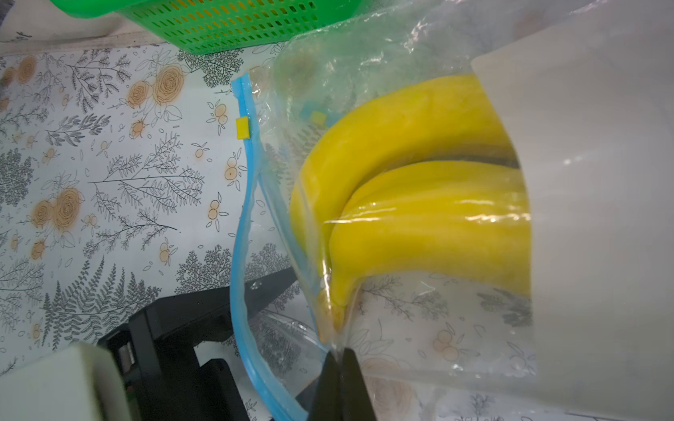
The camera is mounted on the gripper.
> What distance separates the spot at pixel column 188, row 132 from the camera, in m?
approx. 0.262 m
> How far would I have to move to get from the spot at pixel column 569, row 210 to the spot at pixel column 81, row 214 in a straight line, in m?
approx. 0.398 m
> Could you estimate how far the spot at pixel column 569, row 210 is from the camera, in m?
approx. 0.070 m
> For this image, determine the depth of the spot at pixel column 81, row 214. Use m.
approx. 0.286 m
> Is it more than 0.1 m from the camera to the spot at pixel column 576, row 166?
no
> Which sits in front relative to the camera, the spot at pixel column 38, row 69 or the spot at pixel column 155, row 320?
the spot at pixel column 155, row 320
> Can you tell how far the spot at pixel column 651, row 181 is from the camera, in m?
approx. 0.063 m
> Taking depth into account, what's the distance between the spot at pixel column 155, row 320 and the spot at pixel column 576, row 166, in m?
approx. 0.175 m
